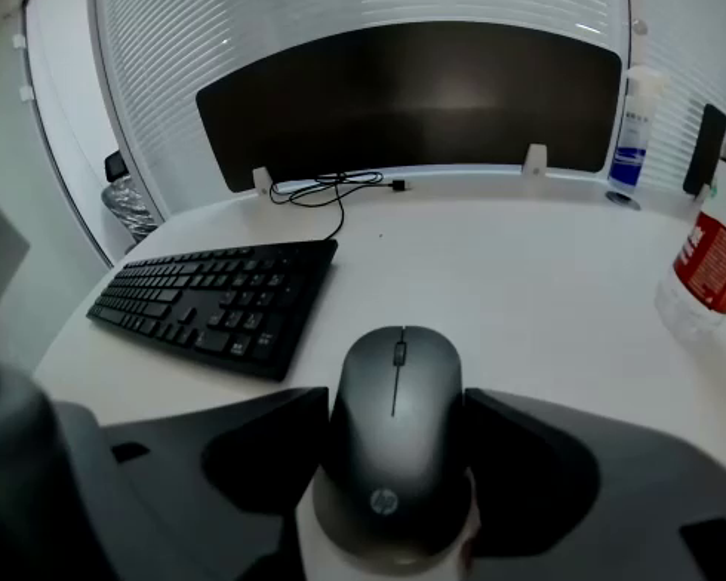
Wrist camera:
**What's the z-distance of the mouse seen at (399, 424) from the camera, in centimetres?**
It's 7.9 centimetres away.

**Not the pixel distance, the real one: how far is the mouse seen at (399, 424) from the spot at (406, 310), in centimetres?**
Somewhere around 8.5 centimetres.

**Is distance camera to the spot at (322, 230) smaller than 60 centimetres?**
yes

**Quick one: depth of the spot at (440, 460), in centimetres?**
The depth is 6.9 centimetres.

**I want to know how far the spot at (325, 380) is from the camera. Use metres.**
Close to 0.128 metres.

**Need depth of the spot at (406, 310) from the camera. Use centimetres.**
Maybe 15.3 centimetres.

